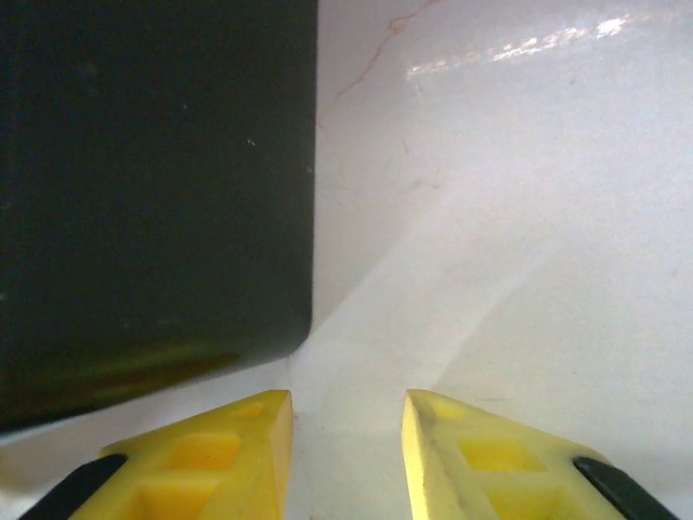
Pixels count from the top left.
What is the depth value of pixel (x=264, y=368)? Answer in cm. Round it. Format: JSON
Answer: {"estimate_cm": 11}
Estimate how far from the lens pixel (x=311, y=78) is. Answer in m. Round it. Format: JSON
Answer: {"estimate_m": 0.10}
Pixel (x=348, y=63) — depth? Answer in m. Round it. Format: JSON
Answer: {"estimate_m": 0.10}
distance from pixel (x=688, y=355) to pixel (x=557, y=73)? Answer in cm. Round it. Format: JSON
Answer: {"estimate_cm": 6}
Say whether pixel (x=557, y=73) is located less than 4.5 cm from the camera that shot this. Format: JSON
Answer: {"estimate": false}
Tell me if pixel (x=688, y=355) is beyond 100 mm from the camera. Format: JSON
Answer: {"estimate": false}
